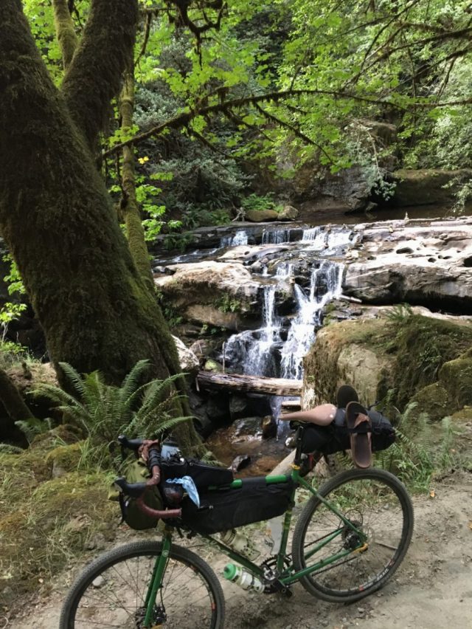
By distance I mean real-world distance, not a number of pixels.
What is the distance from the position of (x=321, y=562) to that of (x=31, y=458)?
9.09ft

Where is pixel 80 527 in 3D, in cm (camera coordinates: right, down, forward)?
(-110, 151, 282)

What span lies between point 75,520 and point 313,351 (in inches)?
175

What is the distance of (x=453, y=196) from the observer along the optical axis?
2059cm

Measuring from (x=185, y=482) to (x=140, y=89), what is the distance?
20825 millimetres

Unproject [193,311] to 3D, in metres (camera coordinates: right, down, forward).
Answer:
(-1.41, -0.09, 13.23)

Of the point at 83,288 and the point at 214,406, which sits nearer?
the point at 83,288

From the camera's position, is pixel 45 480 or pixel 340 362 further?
pixel 340 362

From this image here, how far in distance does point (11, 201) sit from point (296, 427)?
3.27 metres

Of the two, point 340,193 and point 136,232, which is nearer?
point 136,232

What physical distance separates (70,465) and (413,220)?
54.1ft

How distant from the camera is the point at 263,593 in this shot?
7.24 ft

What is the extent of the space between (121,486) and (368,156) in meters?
16.5

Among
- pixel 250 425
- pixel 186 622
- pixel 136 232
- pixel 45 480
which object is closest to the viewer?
pixel 186 622

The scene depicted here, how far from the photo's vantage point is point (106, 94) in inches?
175

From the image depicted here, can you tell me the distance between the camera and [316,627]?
2.17 m

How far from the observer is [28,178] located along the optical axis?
365cm

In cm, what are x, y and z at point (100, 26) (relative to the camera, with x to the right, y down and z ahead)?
(-147, -312, 432)

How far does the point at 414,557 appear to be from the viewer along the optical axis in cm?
259

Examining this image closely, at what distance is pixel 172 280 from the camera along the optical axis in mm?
13719

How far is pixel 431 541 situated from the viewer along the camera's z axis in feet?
8.91

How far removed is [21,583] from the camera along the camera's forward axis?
2453 millimetres

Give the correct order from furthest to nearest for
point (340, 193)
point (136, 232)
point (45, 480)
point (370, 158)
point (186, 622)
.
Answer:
point (340, 193) > point (370, 158) > point (136, 232) > point (45, 480) > point (186, 622)
